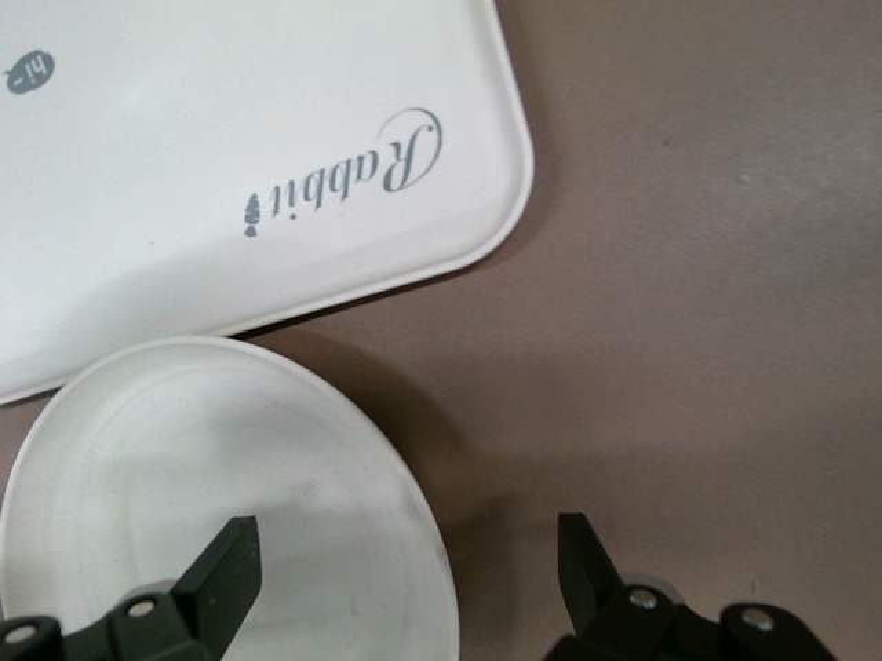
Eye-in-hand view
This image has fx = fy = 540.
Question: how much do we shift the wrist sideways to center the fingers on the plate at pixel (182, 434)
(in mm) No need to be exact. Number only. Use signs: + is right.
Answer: -97

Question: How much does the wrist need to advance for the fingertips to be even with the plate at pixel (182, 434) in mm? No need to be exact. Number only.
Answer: 58

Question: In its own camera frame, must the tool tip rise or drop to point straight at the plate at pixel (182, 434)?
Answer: up

